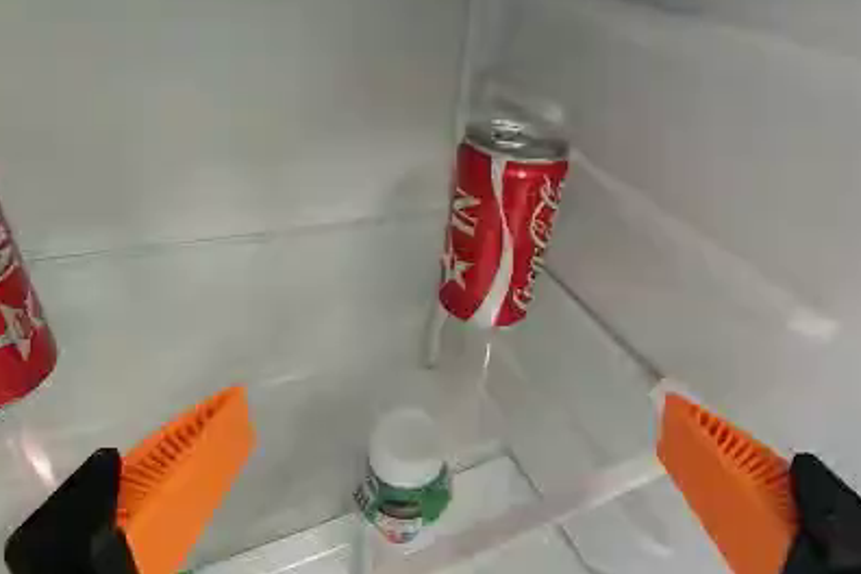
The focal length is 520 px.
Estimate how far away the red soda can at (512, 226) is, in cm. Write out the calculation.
Physical size ≈ 5.1 cm
Edge pixels: (452, 211), (548, 236)
Apparent size = sqrt((548 - 452)^2 + (236 - 211)^2) = 99 px
Depth = focal length * physical size / apparent size = 520 * 5.1 / 99 = 26.8 cm
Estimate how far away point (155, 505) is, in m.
0.12
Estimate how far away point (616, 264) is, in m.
0.29
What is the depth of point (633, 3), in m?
0.25
